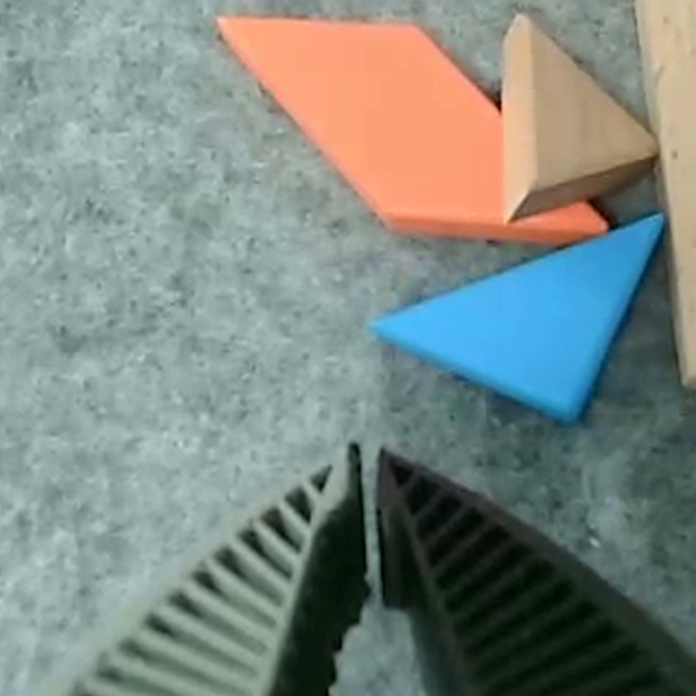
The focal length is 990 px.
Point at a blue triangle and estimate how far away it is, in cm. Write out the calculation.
Pixel: (524, 320)
Edge pixels: (514, 265), (572, 418)
Apparent size = √((572 − 514)² + (418 − 265)²) = 164 px
True size ≈ 2.5 cm
Distance from the camera = focal length × true size / apparent size = 990 × 2.5 / 164 = 15.1 cm
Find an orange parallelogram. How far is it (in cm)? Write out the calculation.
Pixel: (392, 125)
Edge pixels: (351, 185), (465, 72)
Apparent size = √((465 − 351)² + (185 − 72)²) = 161 px
True size ≈ 2.6 cm
Distance from the camera = focal length × true size / apparent size = 990 × 2.6 / 161 = 16.0 cm
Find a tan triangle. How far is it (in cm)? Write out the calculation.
Pixel: (557, 130)
Edge pixels: (501, 117), (632, 113)
Apparent size = √((632 − 501)² + (117 − 113)²) = 131 px
True size ≈ 2.1 cm
Distance from the camera = focal length × true size / apparent size = 990 × 2.1 / 131 = 15.9 cm
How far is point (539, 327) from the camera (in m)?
0.147
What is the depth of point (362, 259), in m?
0.162
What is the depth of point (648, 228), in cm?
15.0
